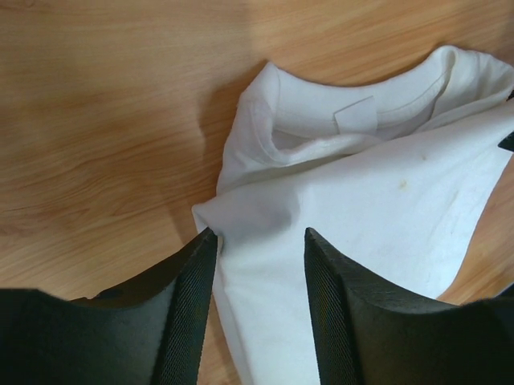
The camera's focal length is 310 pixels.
remaining TCP advance to the small neck tag in centimeters? Answer in JSON.

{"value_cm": 7.5}

Q: lateral offset of the small neck tag from the end effector's fingertips. Use centimeters. Answer in JSON. Positive means left.

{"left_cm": -5.6}

